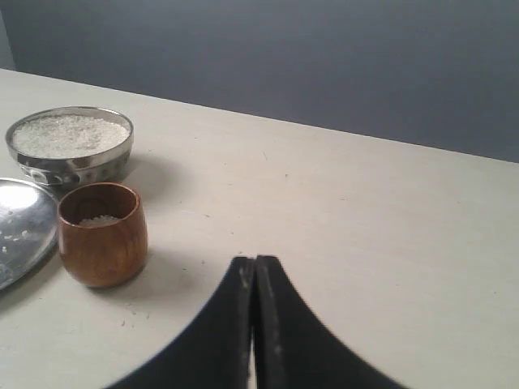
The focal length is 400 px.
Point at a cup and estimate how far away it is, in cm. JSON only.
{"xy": [101, 254], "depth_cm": 33.4}
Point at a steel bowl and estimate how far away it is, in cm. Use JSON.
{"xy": [66, 173], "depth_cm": 44.3}
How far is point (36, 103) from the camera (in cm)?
69.3
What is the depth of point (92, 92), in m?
0.752
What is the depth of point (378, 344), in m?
0.346
